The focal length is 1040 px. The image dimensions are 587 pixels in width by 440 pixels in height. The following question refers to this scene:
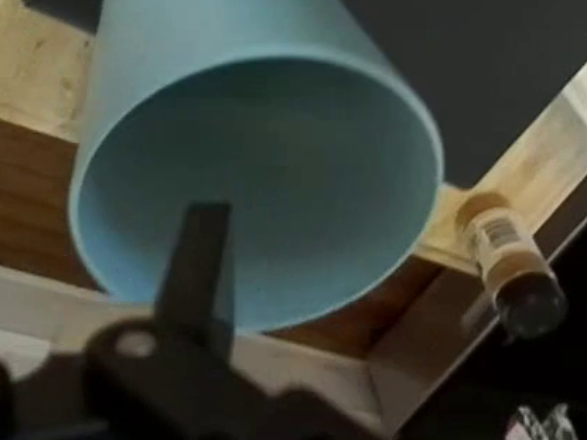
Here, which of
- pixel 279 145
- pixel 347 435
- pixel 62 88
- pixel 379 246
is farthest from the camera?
pixel 62 88

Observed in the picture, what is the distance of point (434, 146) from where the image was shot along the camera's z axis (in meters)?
0.244

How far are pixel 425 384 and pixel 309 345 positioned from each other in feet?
1.010

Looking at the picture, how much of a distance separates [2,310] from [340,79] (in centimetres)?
177.0

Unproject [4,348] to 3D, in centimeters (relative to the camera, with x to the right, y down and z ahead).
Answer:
(-51.5, 22.7, 190.4)

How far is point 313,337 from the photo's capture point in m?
2.442

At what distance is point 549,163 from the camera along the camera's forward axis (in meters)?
0.754

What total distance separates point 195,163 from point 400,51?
11.8cm

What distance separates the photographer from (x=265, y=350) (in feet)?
7.760

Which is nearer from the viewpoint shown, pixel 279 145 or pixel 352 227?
pixel 352 227

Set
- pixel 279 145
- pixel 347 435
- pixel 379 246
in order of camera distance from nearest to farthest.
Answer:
pixel 347 435
pixel 379 246
pixel 279 145

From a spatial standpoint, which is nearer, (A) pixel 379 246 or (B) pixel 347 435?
(B) pixel 347 435

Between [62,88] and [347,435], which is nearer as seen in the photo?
[347,435]

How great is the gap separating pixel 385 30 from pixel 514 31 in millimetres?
52

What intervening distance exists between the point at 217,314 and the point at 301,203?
0.540 ft

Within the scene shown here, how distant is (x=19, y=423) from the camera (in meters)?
0.113

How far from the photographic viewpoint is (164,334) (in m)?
0.120

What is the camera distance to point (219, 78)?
324mm

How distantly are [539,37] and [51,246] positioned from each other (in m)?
1.700

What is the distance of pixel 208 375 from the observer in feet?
0.366

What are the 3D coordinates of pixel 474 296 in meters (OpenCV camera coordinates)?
(0.385, 0.160, 2.219)

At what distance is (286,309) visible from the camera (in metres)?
0.281

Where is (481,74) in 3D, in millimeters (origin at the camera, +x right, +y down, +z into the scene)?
(74, -58, 404)
